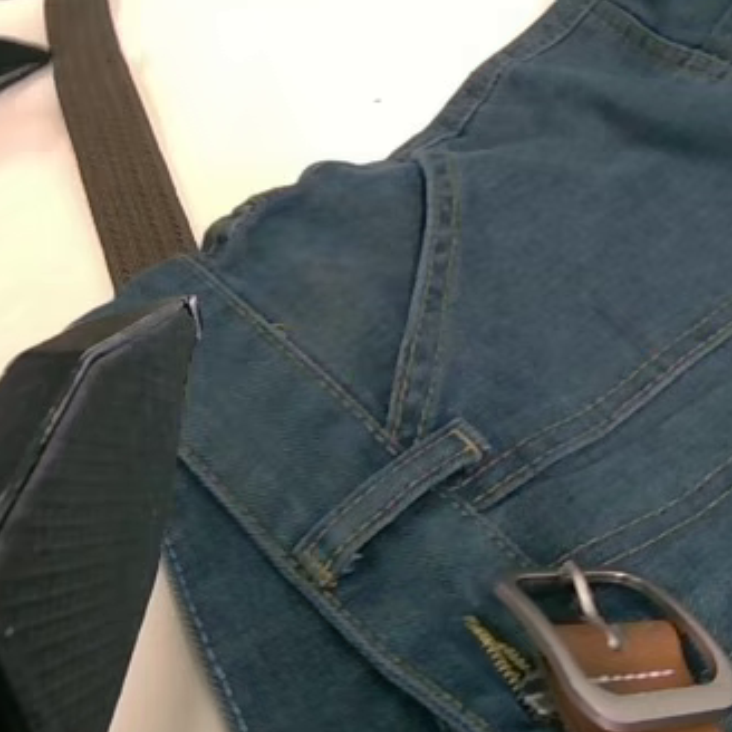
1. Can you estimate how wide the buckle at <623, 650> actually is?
4.0 cm.
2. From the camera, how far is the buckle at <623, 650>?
16.8 cm.
